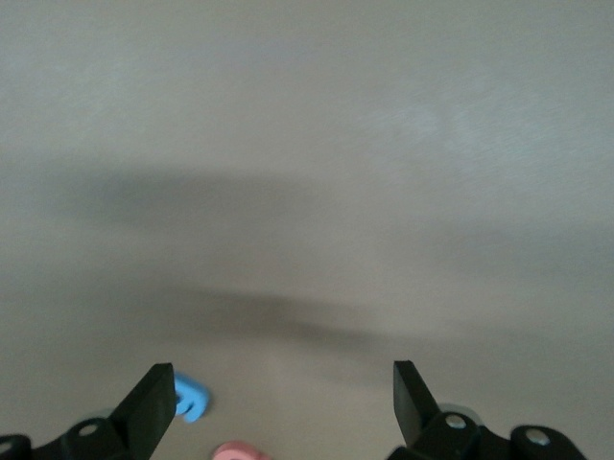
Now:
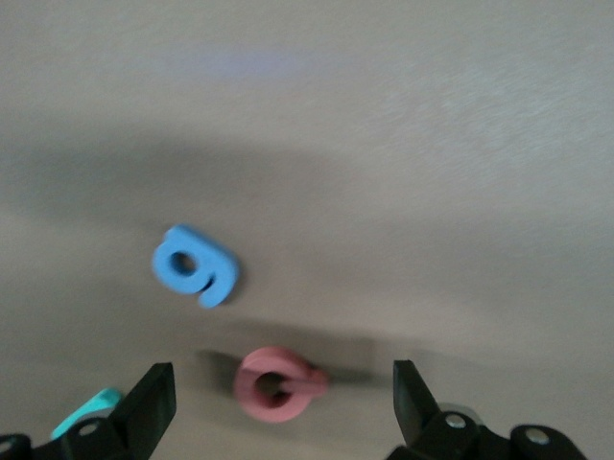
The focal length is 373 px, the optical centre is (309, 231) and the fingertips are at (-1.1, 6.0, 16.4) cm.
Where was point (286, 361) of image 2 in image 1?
[243, 453]
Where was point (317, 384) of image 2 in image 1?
out of view
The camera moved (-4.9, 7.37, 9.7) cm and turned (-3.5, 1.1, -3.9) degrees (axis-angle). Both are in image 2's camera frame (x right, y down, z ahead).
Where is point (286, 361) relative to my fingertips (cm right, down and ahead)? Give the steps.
Match in image 1: (243, 453)
Lens distortion: small
With the camera's turn undone = (243, 453) rotated by (3.5, -1.1, 3.9) degrees = (224, 419)
Shift in x = 224 - 286 = -62 px
Pixels from centre = 224 - 309 = -85 px
Depth = (focal length * move right - pixels from centre * move ahead) / shift = (373 * (-4.9) - (-85) * 9.7) / (-62) = (-1827.7 - (-824.5)) / (-62) = -1003.2 / (-62) = 16.2 cm
Right of the camera = (x - centre x) * depth / focal length = (286 - 309) * 16.2 / 373 = -1.0 cm
Down from the camera = (y - centre y) * depth / focal length = (361 - 231) * 16.2 / 373 = 5.6 cm
From the fingertips = (right, down, depth) - fingertips = (-1.0, 5.6, 16.2) - (-1.1, 6.0, 16.4) = (0.1, -0.4, -0.2) cm
Would closing now pinch that exact spot? yes
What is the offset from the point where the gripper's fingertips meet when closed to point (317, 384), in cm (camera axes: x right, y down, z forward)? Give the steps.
Match in image 1: out of view, so can't triangulate
Depth ≈ 15.7 cm
Right of the camera = (x - centre x) * depth / focal length = (317 - 309) * 15.7 / 373 = 0.3 cm
Down from the camera = (y - centre y) * depth / focal length = (384 - 231) * 15.7 / 373 = 6.4 cm
From the fingertips = (right, down, depth) - fingertips = (0.3, 6.4, 15.7) - (-1.1, 6.0, 16.4) = (1.4, 0.4, -0.7) cm
Would closing now pinch that exact spot? yes
